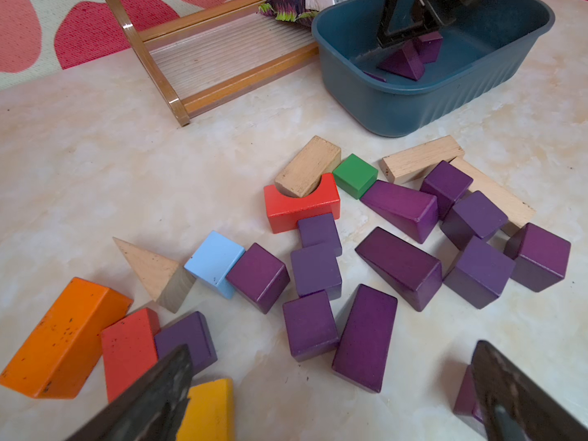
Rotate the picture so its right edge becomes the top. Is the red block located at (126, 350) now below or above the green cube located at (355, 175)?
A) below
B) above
A
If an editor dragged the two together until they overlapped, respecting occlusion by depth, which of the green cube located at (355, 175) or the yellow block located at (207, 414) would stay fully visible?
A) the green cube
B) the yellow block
B
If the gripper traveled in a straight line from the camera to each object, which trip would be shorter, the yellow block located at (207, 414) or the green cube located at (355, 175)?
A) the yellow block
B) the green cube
A
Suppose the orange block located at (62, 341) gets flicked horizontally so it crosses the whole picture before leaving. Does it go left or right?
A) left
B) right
B
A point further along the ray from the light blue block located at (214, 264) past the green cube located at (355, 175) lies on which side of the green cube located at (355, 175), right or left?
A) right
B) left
A
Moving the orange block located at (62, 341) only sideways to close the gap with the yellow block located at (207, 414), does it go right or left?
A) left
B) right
B
